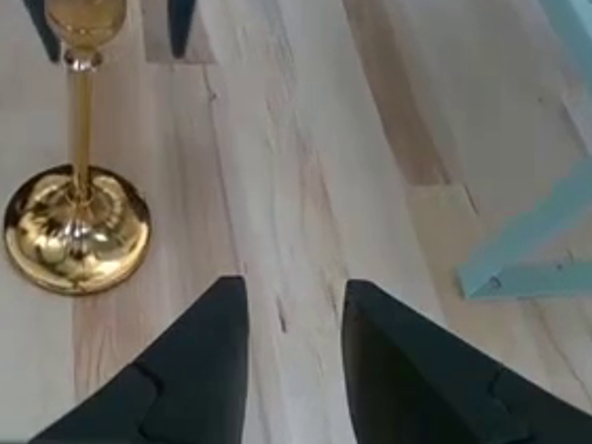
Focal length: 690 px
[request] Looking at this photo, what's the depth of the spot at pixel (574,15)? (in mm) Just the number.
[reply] 263
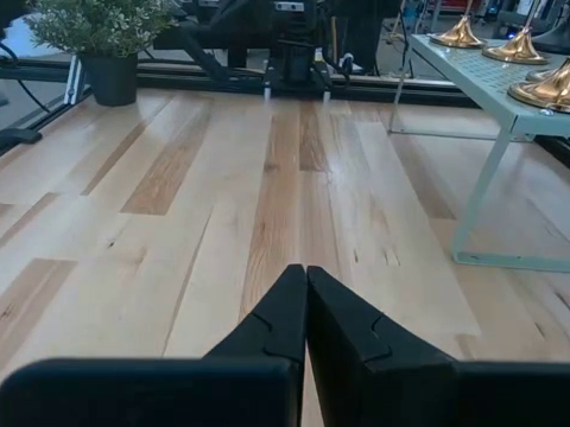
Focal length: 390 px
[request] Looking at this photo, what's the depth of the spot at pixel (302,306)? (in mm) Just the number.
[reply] 78
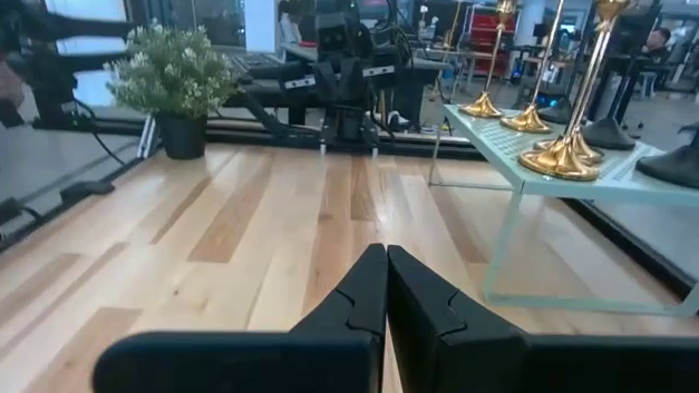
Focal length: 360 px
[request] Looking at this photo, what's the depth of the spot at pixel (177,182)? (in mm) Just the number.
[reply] 556
